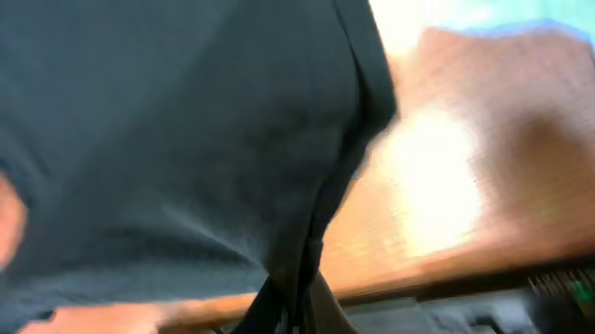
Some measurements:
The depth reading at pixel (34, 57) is 26.7 cm.
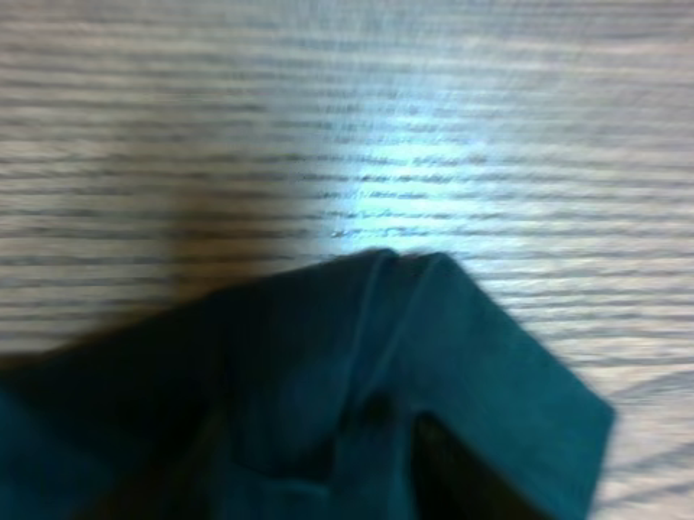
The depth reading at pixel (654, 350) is 12.6 cm.
